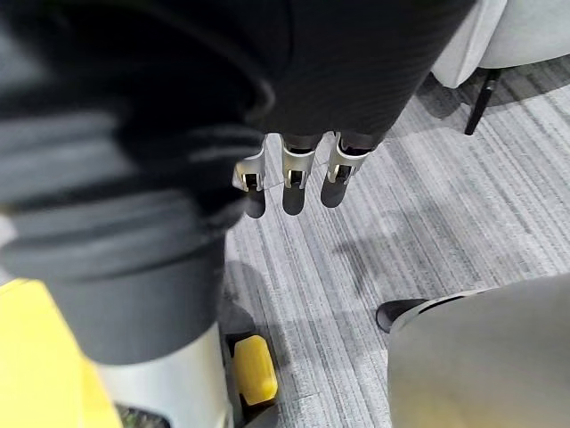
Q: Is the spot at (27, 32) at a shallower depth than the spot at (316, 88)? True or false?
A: true
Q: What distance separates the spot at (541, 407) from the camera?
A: 10.9 cm
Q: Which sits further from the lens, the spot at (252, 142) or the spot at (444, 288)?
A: the spot at (444, 288)
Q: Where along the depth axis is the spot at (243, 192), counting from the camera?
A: 6.5 cm
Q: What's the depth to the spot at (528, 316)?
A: 12.9 cm
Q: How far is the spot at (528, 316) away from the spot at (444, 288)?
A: 43.7 cm
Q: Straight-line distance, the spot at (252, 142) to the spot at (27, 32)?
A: 3.8 cm
